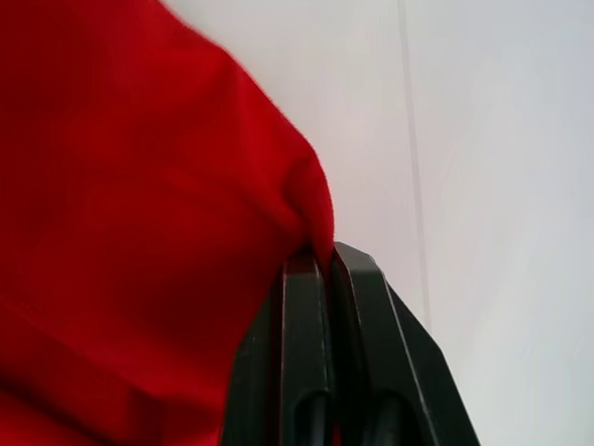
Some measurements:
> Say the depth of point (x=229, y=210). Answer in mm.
92 millimetres.
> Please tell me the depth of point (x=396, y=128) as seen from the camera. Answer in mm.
169 millimetres.
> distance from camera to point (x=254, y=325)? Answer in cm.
6.8 centimetres.
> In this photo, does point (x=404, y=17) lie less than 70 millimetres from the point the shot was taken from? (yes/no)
No.
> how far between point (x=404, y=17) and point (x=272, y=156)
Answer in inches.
4.5 inches.
